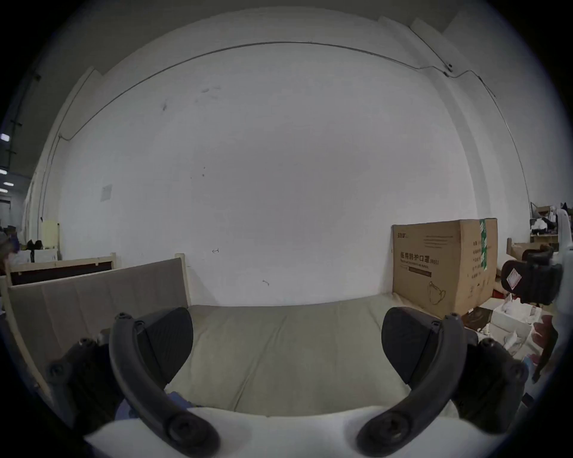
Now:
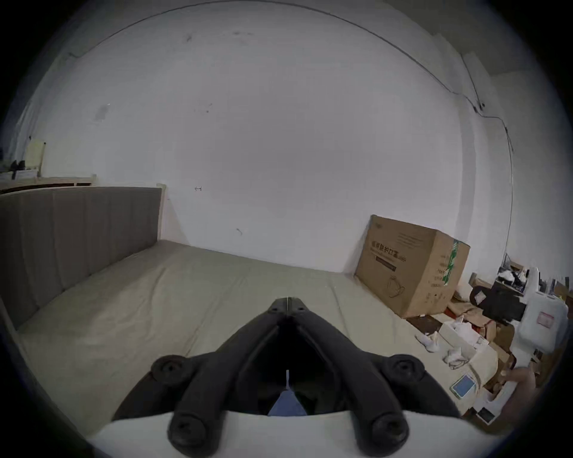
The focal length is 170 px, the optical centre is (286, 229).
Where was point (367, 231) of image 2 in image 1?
[392, 244]
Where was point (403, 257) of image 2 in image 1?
[434, 259]
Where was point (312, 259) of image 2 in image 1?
[346, 289]
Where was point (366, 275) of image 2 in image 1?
[404, 289]
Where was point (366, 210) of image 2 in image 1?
[384, 222]
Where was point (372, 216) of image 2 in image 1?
[393, 227]
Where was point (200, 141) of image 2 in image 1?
[205, 205]
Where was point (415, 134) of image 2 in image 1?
[404, 127]
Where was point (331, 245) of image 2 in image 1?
[360, 270]
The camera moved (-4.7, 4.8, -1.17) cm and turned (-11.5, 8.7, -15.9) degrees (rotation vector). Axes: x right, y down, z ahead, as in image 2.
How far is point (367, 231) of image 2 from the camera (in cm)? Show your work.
Same point in image 1: (392, 244)
Lens distortion: too large to triangulate
Depth by eye ≈ 122.2 cm
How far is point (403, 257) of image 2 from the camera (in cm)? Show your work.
Same point in image 1: (434, 259)
Lens distortion: too large to triangulate
Depth by eye ≈ 82.1 cm
